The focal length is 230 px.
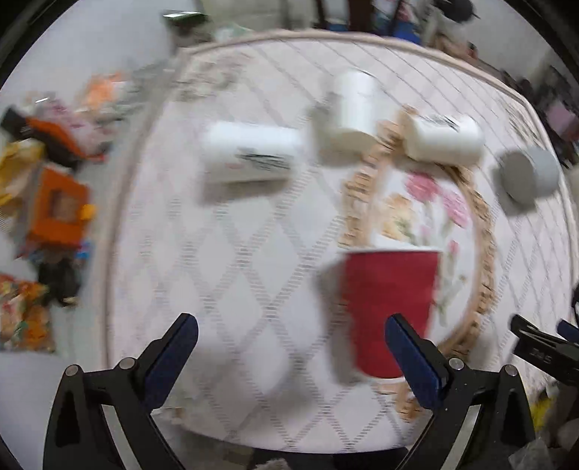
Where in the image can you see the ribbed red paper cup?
(391, 312)

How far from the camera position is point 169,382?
0.070m

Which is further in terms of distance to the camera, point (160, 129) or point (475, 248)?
point (160, 129)

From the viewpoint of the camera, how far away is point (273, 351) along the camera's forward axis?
224mm

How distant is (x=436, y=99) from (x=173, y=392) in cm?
60.4

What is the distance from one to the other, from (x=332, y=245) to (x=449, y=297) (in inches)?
6.28

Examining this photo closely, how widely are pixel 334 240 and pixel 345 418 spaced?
0.694ft

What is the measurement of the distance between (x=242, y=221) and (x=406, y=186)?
0.667ft

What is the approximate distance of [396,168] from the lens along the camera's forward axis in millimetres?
260

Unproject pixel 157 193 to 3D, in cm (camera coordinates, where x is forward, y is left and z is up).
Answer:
(28.3, 18.6, 6.1)

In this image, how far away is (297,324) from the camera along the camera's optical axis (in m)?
0.229

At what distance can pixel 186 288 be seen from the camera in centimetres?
24.8

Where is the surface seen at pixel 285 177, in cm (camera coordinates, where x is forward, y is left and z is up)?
(24.7, 0.4, 6.3)

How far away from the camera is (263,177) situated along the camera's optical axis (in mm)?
243

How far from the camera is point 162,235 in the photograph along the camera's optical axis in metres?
0.267

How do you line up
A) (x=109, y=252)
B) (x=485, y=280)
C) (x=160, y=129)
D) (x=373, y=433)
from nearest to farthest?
1. (x=373, y=433)
2. (x=485, y=280)
3. (x=109, y=252)
4. (x=160, y=129)

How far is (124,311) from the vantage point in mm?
249

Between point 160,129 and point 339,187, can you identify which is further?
point 160,129
